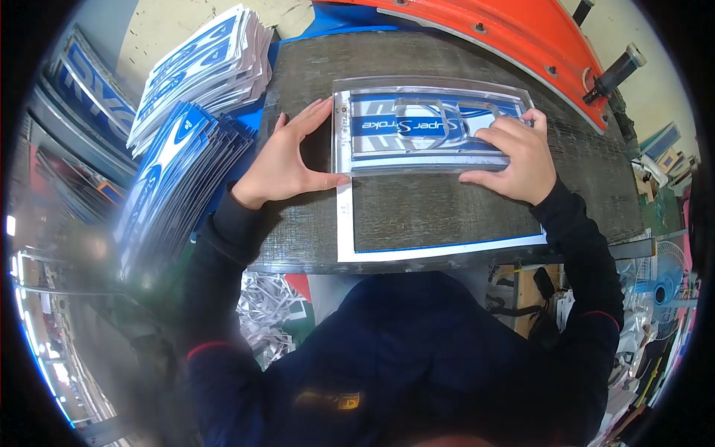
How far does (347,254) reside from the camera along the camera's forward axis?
27.0 centimetres

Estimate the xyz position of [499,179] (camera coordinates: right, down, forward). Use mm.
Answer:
(170, -51, 235)

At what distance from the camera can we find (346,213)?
0.278 m

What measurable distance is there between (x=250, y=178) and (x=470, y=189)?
0.896 ft

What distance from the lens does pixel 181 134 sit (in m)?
0.242

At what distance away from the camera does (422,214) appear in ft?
0.892

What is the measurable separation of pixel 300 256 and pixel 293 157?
118mm

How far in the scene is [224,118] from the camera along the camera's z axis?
12.80 inches

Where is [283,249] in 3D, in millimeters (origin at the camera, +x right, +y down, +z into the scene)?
(-94, 35, 276)

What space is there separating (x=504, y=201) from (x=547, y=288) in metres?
0.529

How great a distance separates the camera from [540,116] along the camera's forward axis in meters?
0.186

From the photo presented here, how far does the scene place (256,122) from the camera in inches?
13.23

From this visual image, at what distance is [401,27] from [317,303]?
0.695 meters

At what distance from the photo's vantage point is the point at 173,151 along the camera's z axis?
0.781 ft

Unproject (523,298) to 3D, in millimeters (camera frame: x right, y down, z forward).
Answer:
(501, 233, 536)

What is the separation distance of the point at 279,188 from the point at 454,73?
33.6 cm

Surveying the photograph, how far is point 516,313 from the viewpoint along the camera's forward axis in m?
0.546

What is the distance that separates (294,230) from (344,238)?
0.209ft
